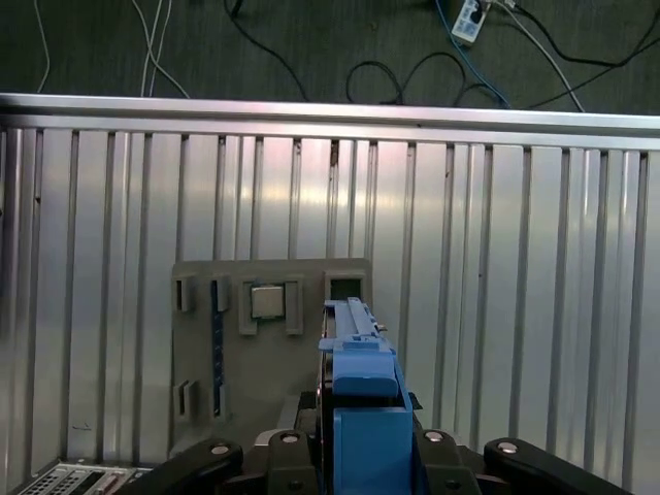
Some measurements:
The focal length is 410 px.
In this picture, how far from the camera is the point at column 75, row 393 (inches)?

17.2

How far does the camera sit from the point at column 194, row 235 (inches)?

17.1

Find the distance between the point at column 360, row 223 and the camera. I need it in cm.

42.8

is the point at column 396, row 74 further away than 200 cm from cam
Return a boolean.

False

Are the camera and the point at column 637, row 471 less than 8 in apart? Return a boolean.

False

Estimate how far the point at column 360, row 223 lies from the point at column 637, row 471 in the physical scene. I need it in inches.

15.2

